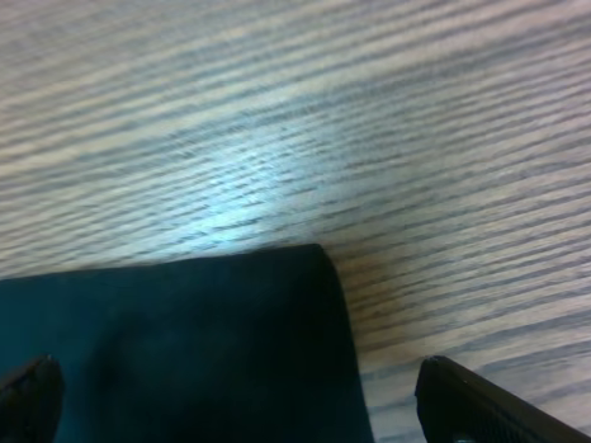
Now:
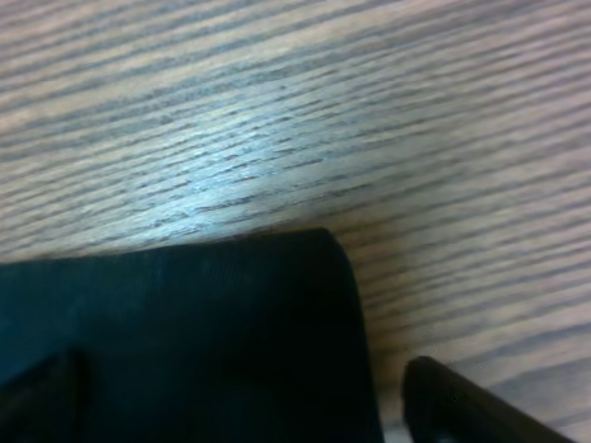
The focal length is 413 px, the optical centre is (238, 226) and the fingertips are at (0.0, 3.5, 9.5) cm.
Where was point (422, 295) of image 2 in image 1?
[401, 299]
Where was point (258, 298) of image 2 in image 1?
[263, 301]
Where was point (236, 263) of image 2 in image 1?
[245, 273]
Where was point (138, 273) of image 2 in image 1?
[166, 281]
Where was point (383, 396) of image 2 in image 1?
[368, 385]
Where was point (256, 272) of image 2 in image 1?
[262, 280]
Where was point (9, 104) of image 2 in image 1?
[59, 142]
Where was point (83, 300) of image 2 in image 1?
[120, 302]
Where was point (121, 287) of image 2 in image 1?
[151, 292]
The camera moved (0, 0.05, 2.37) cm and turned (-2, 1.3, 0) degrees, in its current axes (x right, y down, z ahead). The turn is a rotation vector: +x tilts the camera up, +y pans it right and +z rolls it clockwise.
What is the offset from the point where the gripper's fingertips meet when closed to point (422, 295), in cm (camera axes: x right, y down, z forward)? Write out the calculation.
Same point in image 1: (401, 299)
Lens distortion: small
With the camera's turn undone = (401, 299) rotated by (2, -1.3, 0) degrees = (389, 284)
Shift in x = 389 - 422 = -33 px
Pixels from centre = 389 - 238 = 151 px
Depth = (focal length × move right - pixels from centre × move ahead) / shift = (413 × 0 - 151 × 2.37) / (-33) = (0 - 357.87) / (-33) = -357.87 / (-33) = 10.8 cm
Right of the camera = (x - centre x) × depth / focal length = (422 - 238) × 10.8 / 413 = 4.8 cm
Down from the camera = (y - centre y) × depth / focal length = (295 - 226) × 10.8 / 413 = 1.8 cm
Offset = (right, down, depth) - fingertips = (4.8, 1.8, 10.8) - (0.0, 3.5, 9.5) = (4.8, -1.7, 1.3) cm
Would closing now pinch that exact spot? no
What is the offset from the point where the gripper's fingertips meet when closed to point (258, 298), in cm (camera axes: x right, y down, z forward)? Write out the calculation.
Same point in image 1: (263, 301)
Lens distortion: small, but the parallax is too slight for a reliable depth
Estimated depth ≈ 10.2 cm
Right of the camera = (x - centre x) × depth / focal length = (258 - 238) × 10.2 / 413 = 0.5 cm
Down from the camera = (y - centre y) × depth / focal length = (298 - 226) × 10.2 / 413 = 1.8 cm
Offset = (right, down, depth) - fingertips = (0.5, 1.8, 10.2) - (0.0, 3.5, 9.5) = (0.5, -1.7, 0.7) cm
Would closing now pinch that exact spot? maybe
